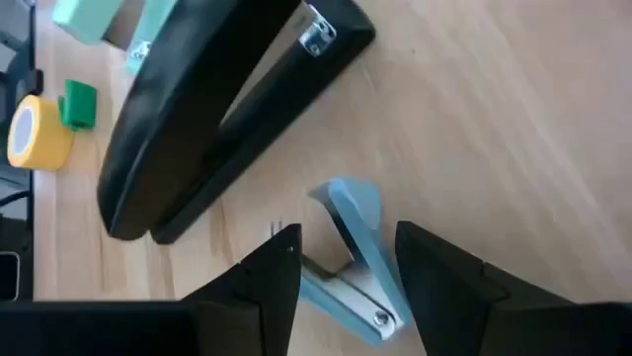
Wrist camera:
**Question:** How is the stapler positioned relative to the gripper's fingertips? Answer with x, y, z in m, where the camera axes are x right, y down, z forward.
**Answer:** (-0.048, -0.044, 0.013)

**Question:** Work out the vector from the gripper's fingertips to the pale blue remover, giving x, y, z in m along the camera axes x right, y down, z forward.
**Answer:** (0.002, 0.004, -0.006)

